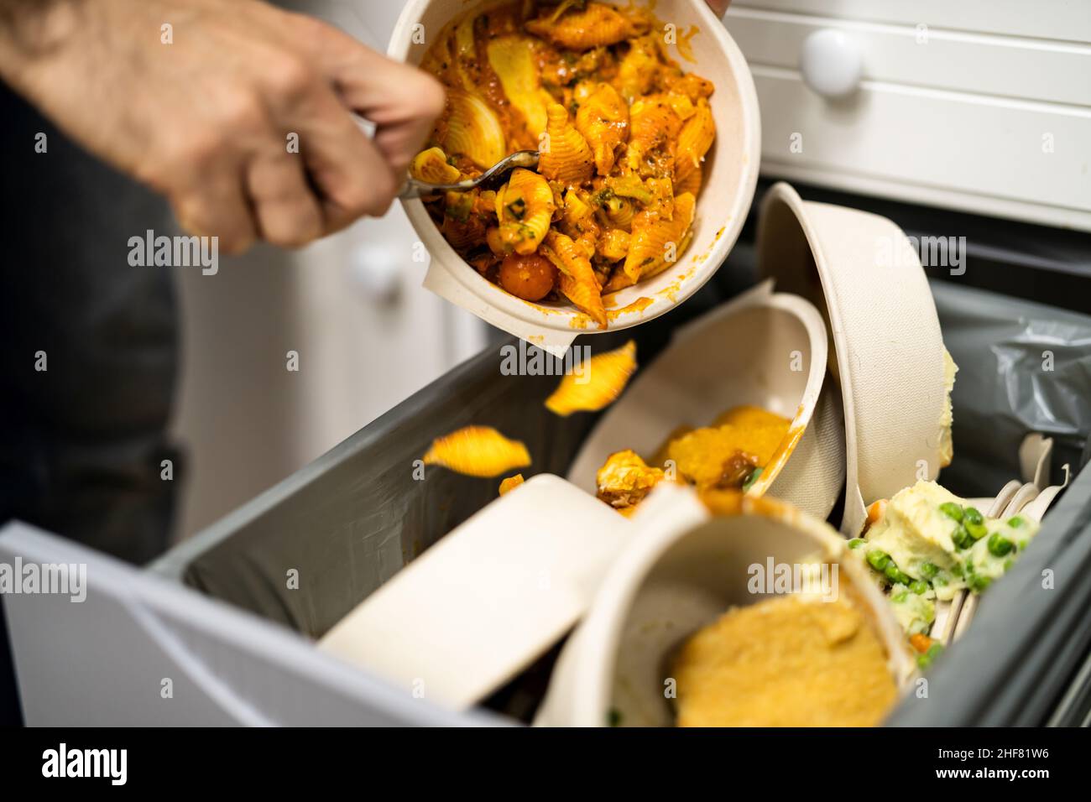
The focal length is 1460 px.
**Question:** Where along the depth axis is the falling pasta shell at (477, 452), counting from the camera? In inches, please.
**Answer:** About 26.1 inches.

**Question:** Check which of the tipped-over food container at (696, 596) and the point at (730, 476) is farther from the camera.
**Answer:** It would be the point at (730, 476).

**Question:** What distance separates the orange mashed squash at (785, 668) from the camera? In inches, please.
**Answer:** Depth: 19.4 inches.

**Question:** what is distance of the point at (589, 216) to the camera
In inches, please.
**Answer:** Approximately 23.9 inches.

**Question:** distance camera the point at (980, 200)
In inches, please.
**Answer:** The point at (980, 200) sits about 27.2 inches away.

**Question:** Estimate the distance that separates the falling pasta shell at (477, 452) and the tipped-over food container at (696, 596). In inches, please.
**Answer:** My estimate is 6.8 inches.

